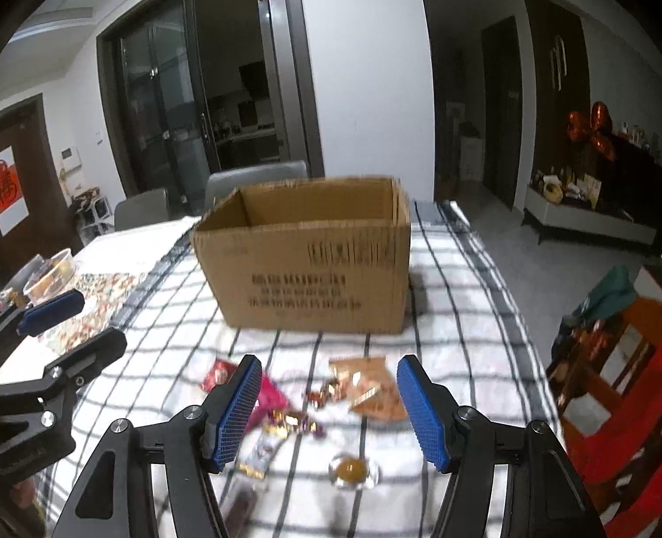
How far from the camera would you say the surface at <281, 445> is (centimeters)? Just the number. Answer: 21.3
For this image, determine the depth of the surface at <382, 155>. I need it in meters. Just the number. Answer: 1.304
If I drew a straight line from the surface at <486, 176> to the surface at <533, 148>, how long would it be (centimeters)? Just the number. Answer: 120.1
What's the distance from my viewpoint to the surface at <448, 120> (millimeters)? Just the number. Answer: 2841
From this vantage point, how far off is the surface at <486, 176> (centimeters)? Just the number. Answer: 285.4
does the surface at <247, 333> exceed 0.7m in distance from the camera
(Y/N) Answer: N
